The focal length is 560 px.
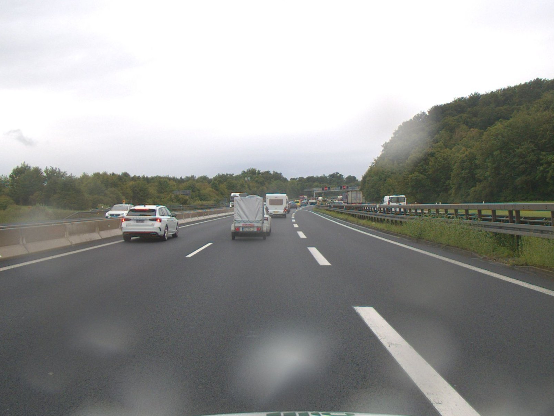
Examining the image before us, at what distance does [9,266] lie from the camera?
1395 centimetres

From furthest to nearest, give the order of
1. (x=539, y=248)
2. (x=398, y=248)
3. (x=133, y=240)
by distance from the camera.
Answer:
(x=133, y=240) → (x=398, y=248) → (x=539, y=248)

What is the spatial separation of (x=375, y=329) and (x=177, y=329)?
2.47 meters

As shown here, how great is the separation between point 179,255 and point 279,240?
770cm

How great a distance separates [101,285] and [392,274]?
6.20 metres

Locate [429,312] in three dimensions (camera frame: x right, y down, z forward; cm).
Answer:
(221, 144, 810)

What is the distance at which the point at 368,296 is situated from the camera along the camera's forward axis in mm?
9509

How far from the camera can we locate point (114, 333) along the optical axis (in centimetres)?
678

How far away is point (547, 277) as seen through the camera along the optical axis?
1287 cm

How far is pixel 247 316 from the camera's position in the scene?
777cm

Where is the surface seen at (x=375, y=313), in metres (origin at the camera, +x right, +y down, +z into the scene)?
(1.40, 1.43, 7.93)

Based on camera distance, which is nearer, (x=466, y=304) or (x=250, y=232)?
(x=466, y=304)

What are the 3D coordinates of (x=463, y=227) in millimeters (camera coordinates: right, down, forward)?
(6681, 682, 19953)

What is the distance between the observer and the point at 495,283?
36.4 ft

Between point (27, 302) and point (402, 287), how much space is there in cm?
654

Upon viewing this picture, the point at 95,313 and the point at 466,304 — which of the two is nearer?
the point at 95,313

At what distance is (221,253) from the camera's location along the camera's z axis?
17.9 meters

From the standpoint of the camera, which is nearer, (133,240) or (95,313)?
(95,313)

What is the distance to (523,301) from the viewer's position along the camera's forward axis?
9.02 metres

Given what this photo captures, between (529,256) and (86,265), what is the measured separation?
36.9ft

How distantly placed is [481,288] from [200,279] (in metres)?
5.50

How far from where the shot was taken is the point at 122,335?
21.5ft

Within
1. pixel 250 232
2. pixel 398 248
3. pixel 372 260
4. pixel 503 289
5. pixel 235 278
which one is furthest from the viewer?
pixel 250 232
